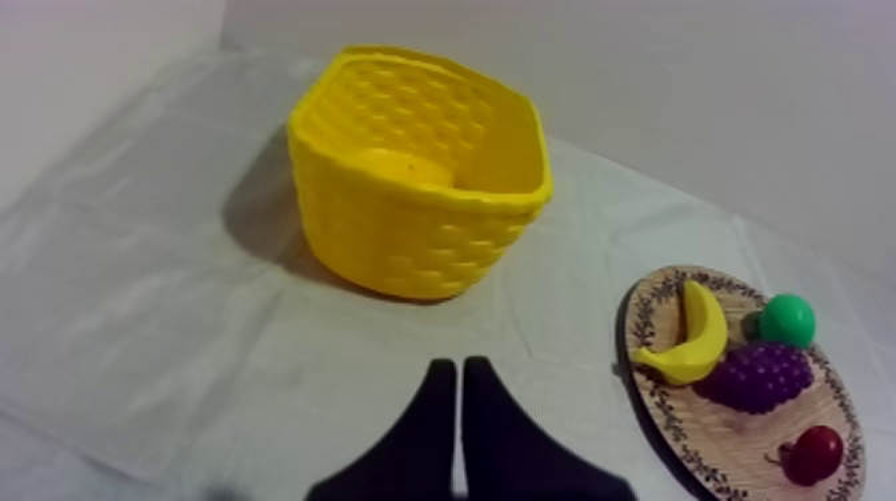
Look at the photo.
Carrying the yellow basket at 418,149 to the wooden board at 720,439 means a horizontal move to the right in the frame.
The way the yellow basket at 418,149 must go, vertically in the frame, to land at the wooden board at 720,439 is down.
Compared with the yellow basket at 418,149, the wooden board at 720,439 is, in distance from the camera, closer.
